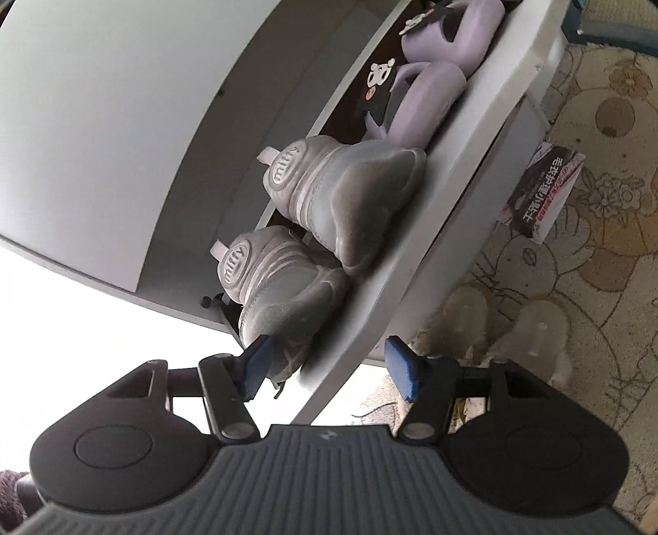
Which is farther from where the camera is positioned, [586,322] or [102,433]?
[586,322]

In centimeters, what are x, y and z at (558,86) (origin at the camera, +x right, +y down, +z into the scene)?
(37.5, -29.1, 31.9)

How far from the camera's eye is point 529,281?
346 millimetres

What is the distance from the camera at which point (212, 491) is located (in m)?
0.037

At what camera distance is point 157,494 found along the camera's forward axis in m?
0.034

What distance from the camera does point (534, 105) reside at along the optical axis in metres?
0.349

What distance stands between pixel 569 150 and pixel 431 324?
34.5cm

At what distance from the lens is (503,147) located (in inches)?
14.06

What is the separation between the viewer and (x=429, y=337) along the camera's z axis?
1.464 ft

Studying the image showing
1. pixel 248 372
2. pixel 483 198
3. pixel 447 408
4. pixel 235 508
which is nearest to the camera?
pixel 235 508

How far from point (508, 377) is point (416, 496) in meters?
0.051

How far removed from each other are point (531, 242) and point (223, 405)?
427mm

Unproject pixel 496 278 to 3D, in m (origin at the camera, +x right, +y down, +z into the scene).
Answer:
(0.249, 0.016, 0.396)

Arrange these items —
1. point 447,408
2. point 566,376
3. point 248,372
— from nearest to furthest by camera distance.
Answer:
point 447,408, point 248,372, point 566,376

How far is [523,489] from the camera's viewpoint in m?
0.034

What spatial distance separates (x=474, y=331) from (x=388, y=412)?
220 millimetres

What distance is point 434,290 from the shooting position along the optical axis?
1.409 feet

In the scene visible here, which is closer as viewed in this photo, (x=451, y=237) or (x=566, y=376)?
(x=566, y=376)

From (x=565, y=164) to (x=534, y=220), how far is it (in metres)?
0.097

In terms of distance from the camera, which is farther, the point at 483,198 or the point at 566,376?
the point at 483,198

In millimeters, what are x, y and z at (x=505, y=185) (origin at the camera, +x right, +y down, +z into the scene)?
(264, -120, 385)

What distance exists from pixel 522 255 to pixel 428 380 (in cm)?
37.8

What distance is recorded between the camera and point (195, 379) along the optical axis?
8.4 centimetres
